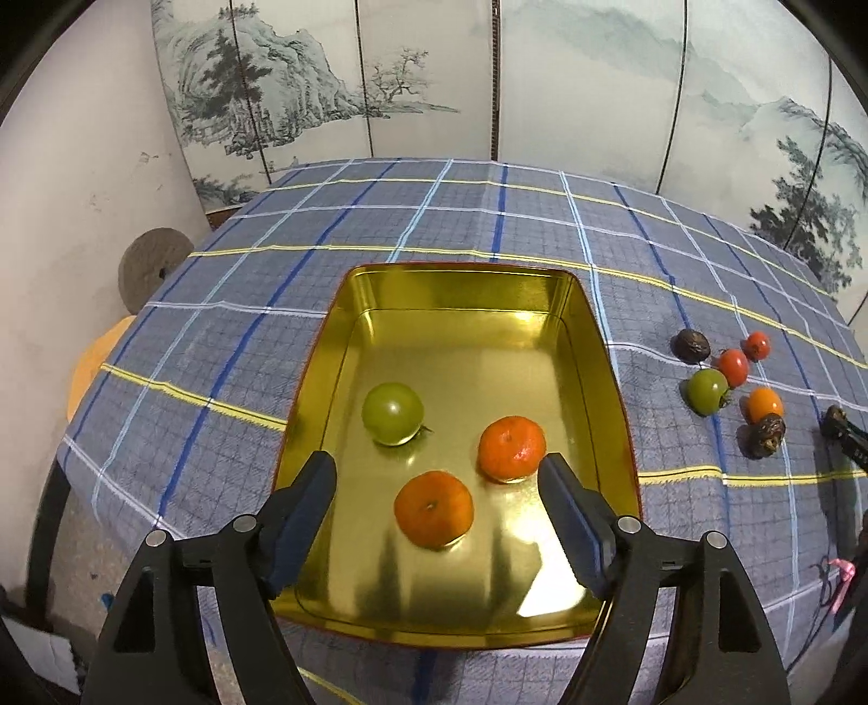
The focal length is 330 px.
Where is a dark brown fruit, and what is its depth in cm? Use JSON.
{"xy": [691, 346], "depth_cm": 22.1}
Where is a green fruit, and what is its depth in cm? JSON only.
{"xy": [393, 412], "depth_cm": 18.4}
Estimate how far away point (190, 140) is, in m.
0.95
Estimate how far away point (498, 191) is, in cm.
43.6
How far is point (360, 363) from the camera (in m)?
0.24
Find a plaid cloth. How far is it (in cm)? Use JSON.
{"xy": [173, 439], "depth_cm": 20.6}
